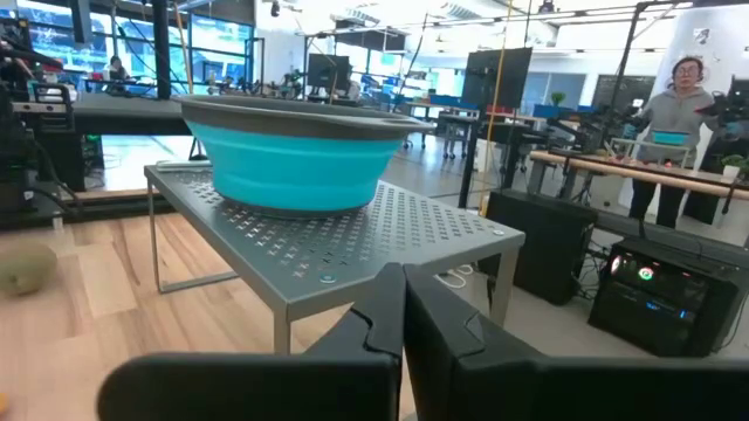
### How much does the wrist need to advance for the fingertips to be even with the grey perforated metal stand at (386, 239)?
I'd say 0.162 m.

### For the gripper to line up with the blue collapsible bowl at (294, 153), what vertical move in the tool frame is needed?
Move 0.005 m up.

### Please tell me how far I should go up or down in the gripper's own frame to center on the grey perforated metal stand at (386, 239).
You'd move 0.062 m down.

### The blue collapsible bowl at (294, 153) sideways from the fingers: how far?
Just about 0.061 m left.

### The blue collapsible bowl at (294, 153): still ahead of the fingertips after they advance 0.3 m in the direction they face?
No

